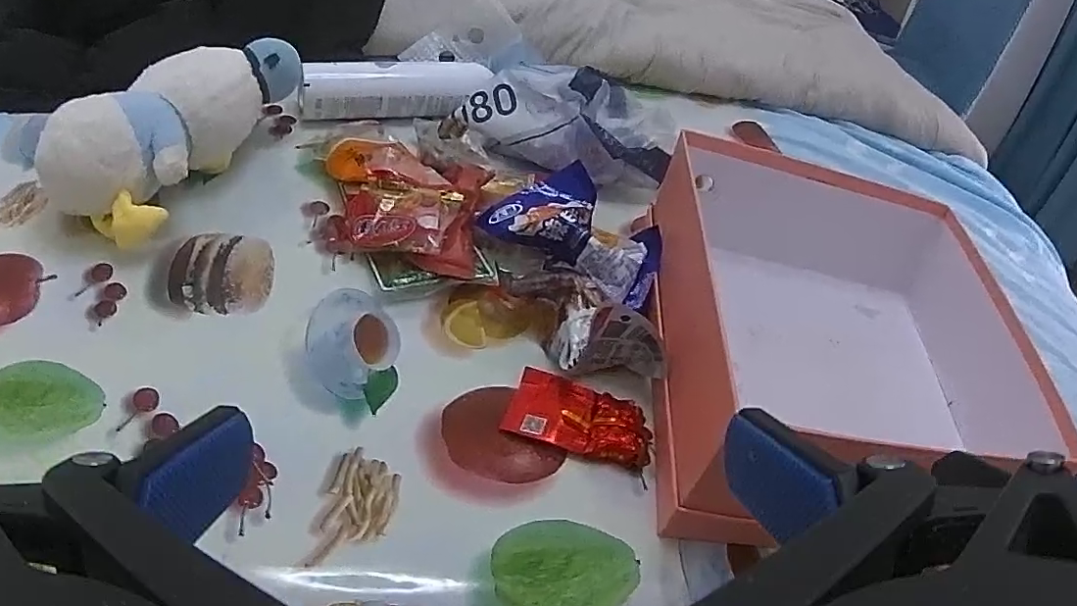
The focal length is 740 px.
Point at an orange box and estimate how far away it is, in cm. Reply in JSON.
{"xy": [837, 303], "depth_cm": 67.7}
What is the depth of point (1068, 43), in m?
1.895
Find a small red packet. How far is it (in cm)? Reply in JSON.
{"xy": [554, 409], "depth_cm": 50.4}
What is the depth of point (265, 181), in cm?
65.5
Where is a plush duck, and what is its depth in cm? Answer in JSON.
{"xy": [102, 152], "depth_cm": 50.1}
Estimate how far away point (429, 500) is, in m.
0.436
